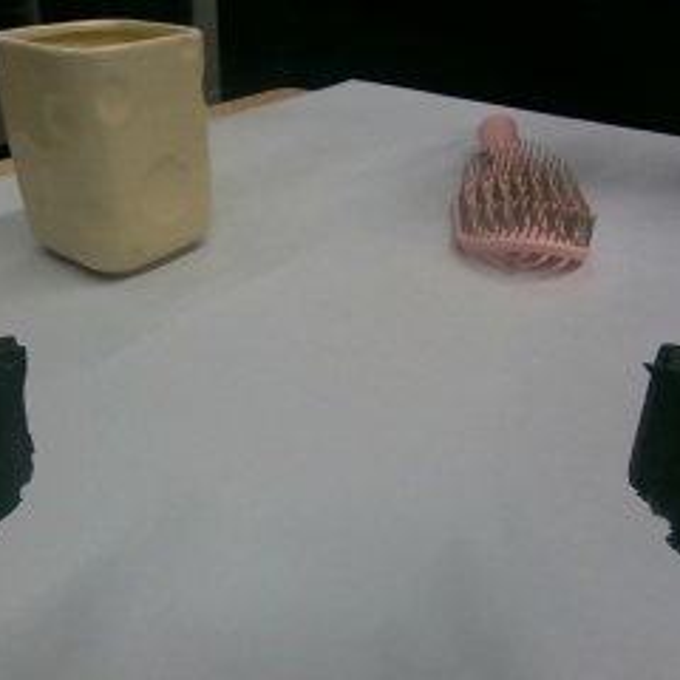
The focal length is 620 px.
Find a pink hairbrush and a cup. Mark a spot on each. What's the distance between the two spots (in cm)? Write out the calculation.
Pink hairbrush: pixel (525, 216), depth: about 33.5 cm
Cup: pixel (97, 77), depth: about 25.9 cm
Difference across the image: about 21.6 cm
Depth difference = 33.5 - 25.9 = 7.6 cm
Straight-line distance = sqrt(difference across the image^2 + depth difference^2) = sqrt(21.6^2 + 7.6^2) = 22.9 cm
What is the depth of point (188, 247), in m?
0.351
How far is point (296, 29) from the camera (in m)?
1.429
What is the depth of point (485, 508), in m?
0.196
